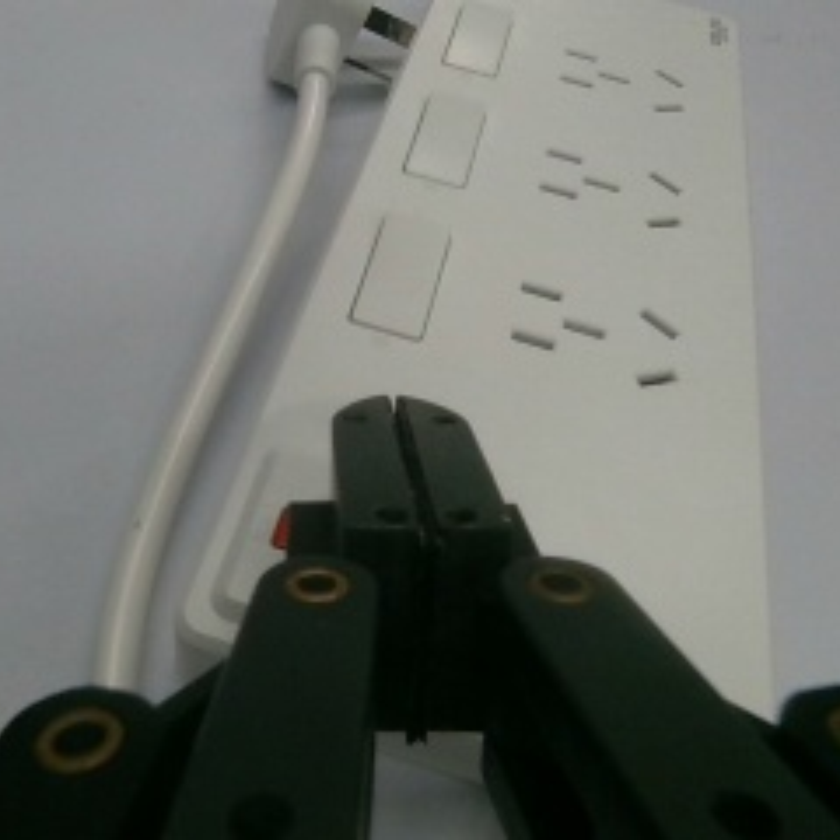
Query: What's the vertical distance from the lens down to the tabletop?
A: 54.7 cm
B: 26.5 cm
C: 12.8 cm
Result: C
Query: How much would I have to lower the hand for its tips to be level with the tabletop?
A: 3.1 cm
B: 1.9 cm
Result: A
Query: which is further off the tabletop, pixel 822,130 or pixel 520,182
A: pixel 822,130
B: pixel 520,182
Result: B
